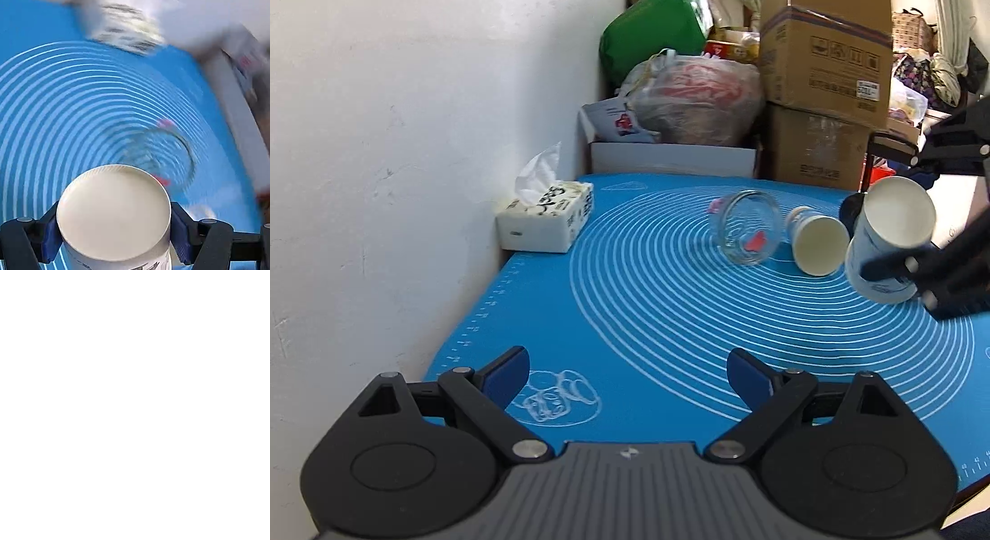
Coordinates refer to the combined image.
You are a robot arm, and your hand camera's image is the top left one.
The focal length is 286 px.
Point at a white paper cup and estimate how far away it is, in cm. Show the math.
Position in the image: (114, 214)
Edge pixels: (58, 226), (170, 225)
Span in the image = √((170 − 58)² + (226 − 225)²) = 112 px
Physical span ≈ 4.4 cm
Distance = focal length × physical span ÷ span in the image = 286 × 4.4 ÷ 112 = 11.2 cm
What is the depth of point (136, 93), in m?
0.420
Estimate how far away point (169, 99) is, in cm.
48.6
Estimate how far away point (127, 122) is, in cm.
37.5
